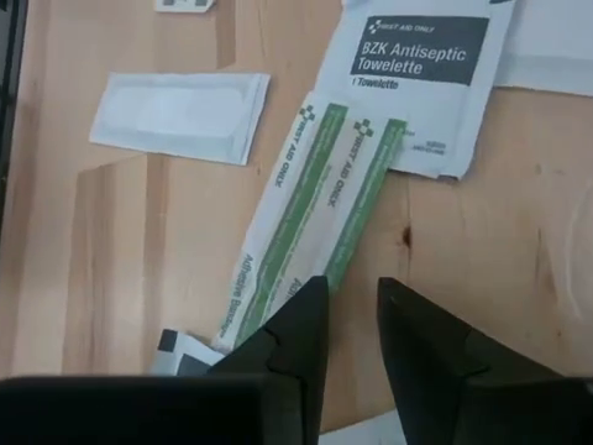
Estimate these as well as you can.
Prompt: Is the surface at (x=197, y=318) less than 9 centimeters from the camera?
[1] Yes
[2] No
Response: 2

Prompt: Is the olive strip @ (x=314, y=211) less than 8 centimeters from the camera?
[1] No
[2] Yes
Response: 1

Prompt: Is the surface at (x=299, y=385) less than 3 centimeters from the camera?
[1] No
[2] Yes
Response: 1

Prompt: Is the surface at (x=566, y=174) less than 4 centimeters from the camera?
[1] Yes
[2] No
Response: 2

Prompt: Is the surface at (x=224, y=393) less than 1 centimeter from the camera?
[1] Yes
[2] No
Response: 2

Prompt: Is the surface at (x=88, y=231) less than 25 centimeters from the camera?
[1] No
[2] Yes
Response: 2

